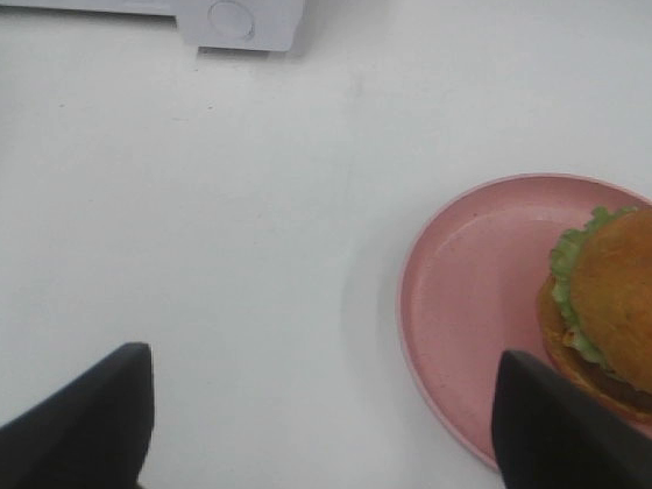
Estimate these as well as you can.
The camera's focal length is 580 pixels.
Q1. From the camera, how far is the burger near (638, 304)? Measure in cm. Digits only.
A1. 29.6

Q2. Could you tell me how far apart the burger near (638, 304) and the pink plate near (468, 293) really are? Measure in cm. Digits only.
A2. 10.7

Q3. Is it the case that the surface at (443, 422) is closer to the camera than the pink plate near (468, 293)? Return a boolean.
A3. True

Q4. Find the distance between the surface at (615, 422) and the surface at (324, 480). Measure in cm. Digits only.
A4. 27.0

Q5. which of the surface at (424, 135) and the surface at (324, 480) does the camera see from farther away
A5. surface at (424, 135)

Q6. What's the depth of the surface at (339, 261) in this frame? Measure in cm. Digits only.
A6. 40.4

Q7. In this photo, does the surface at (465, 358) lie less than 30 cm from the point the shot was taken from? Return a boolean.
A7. False

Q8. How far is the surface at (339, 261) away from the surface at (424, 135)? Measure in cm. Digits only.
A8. 12.8

